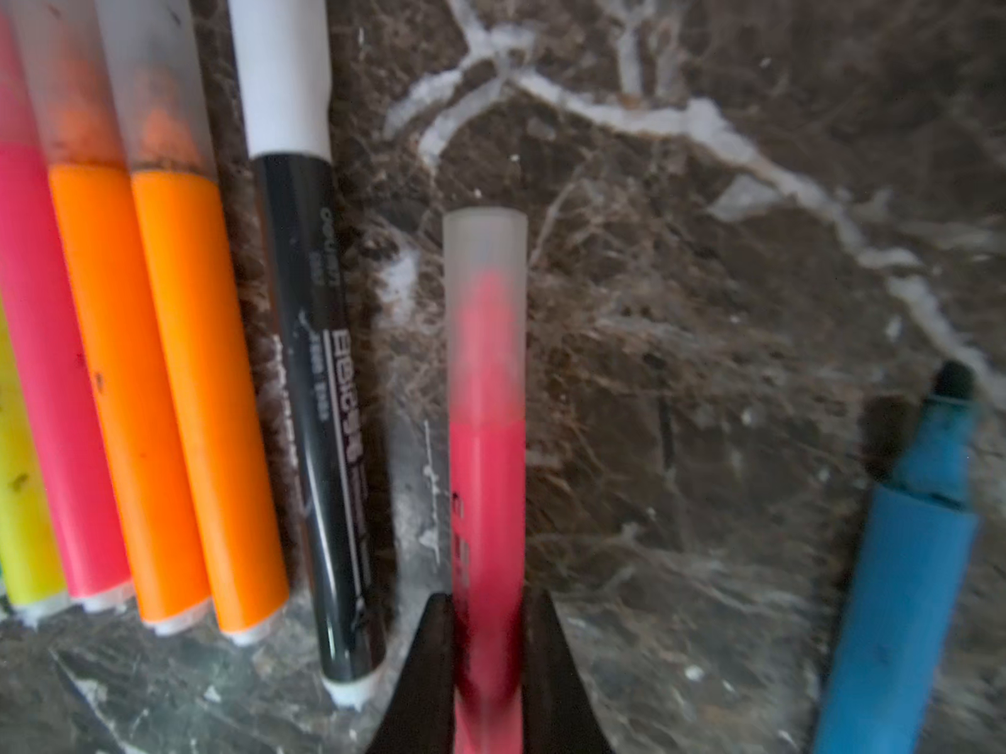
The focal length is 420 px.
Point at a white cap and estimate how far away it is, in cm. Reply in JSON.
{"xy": [281, 71], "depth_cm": 7.9}
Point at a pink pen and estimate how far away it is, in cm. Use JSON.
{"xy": [486, 470], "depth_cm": 8.0}
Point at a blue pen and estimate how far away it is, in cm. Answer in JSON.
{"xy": [906, 573], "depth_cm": 8.7}
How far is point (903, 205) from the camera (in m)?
0.086
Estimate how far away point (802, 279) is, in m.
0.089
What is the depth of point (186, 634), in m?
0.116
